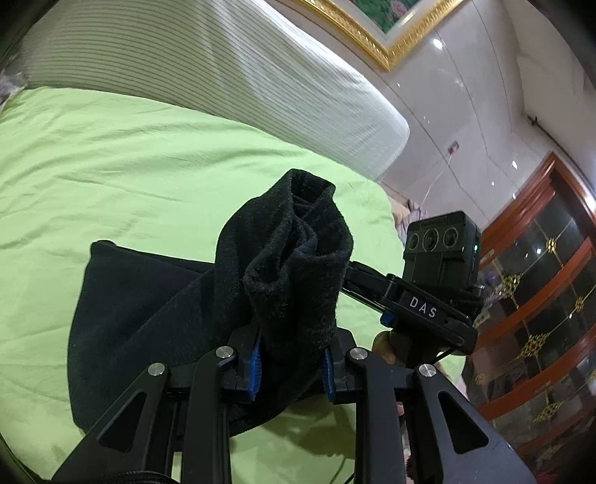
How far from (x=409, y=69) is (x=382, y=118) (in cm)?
39.7

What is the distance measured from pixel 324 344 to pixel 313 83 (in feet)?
2.311

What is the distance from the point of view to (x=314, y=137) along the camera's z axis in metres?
0.692

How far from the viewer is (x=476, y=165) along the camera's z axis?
1.370 m

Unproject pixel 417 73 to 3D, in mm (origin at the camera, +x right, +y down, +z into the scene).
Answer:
(609, -863, 757)

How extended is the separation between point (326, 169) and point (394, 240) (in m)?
0.327

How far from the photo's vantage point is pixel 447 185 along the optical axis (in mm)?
1527

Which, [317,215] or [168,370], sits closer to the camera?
[168,370]

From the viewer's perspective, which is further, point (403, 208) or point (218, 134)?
point (403, 208)

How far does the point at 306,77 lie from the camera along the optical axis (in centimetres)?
52.7

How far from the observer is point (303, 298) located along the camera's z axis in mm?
86

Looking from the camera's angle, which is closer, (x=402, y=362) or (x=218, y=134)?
(x=402, y=362)

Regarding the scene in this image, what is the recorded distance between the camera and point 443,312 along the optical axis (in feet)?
0.391

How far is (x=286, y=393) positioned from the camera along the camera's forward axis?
0.332 feet

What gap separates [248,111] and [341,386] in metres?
0.643

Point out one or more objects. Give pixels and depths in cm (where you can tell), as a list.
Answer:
- wooden glass cabinet (541, 297)
- white striped headboard cushion (224, 74): 41.9 cm
- black pants (148, 317)
- green bed sheet (112, 167): 27.3 cm

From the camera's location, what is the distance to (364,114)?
707 mm

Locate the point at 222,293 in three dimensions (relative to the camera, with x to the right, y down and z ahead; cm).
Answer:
(-3.6, 2.2, 10.9)
